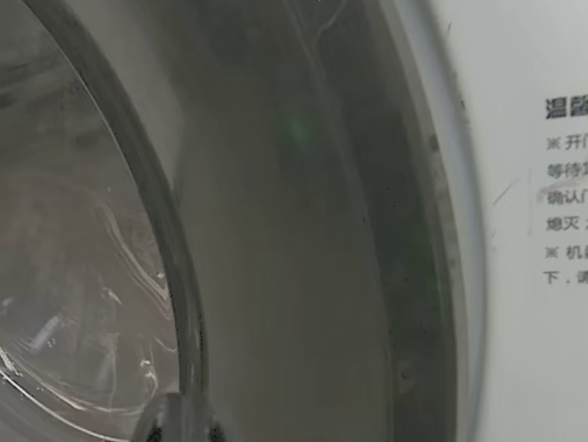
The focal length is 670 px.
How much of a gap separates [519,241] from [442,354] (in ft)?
0.12

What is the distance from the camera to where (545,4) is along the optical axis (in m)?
0.16

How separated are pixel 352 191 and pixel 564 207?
0.05 meters

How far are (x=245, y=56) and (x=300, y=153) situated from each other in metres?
0.02

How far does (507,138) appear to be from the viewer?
16.7 centimetres

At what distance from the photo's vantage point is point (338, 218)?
14.9 centimetres

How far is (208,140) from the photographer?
15.2 cm

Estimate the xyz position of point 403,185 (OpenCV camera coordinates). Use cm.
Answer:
(2.1, -0.7, 14.4)

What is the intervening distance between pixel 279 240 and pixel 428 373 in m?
0.04

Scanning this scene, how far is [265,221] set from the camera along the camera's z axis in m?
0.15

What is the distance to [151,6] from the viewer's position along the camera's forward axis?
0.15m

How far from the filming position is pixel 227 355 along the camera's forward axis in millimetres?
172

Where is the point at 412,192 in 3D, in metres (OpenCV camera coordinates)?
(0.023, -0.005, 0.144)

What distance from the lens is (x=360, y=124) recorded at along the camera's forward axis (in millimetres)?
141

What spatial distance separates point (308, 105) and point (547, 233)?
0.07 meters

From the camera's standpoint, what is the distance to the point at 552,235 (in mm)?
169

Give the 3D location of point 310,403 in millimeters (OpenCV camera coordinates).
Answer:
(4, 45, 166)

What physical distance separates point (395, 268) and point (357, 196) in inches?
0.69
